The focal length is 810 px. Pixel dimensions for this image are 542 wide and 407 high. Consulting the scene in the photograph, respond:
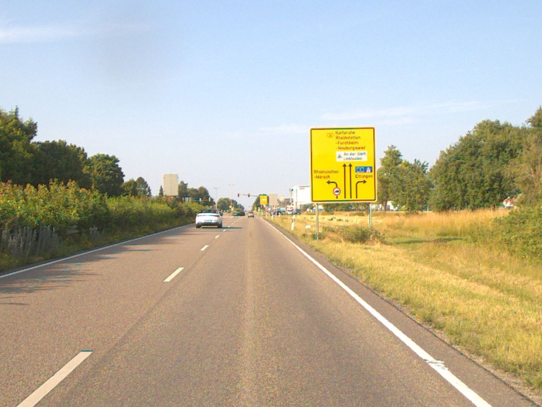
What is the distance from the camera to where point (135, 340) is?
30.3ft

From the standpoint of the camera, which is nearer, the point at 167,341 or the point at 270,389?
the point at 270,389

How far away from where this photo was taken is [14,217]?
21.6 metres

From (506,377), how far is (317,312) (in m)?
4.36

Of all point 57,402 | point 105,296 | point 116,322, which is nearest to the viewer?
point 57,402

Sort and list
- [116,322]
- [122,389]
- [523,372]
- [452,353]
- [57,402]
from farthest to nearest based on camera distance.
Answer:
[116,322], [452,353], [523,372], [122,389], [57,402]

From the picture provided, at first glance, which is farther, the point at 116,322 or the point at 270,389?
the point at 116,322

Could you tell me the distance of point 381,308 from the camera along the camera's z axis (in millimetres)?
12531

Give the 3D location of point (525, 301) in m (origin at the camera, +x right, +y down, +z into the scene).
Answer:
(4.46, 1.64, 14.18)

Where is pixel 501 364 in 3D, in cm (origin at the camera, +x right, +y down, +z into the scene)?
(233, 155, 818)

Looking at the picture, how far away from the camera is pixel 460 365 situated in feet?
26.0

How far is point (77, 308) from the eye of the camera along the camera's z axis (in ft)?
39.6

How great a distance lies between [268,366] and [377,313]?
4.31 meters

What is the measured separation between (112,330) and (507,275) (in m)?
12.6

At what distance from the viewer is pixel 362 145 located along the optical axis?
36.6m

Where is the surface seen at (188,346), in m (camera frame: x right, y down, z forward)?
(-0.91, 1.50, 8.89)

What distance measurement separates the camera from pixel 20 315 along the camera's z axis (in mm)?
11214

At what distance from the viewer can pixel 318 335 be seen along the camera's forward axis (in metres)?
9.77

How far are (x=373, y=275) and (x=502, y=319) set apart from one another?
24.5 feet

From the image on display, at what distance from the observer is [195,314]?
1154 centimetres

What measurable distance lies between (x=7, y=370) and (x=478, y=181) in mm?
75875

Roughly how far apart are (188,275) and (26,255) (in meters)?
5.36

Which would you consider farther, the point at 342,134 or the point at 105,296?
the point at 342,134
